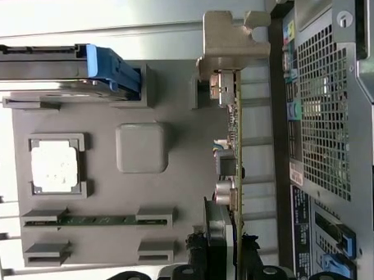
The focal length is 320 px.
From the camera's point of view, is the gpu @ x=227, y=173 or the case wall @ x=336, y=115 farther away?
The case wall is further away.

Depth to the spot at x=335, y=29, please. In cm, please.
Somewhere near 17.2 cm.

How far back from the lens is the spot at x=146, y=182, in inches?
The depth is 13.0 in.

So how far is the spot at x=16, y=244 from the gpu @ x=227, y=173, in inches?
About 11.5 in apart.

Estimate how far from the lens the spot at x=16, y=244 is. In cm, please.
Close to 34.7 cm.

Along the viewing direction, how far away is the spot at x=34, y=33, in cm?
Estimated at 33.2 cm.

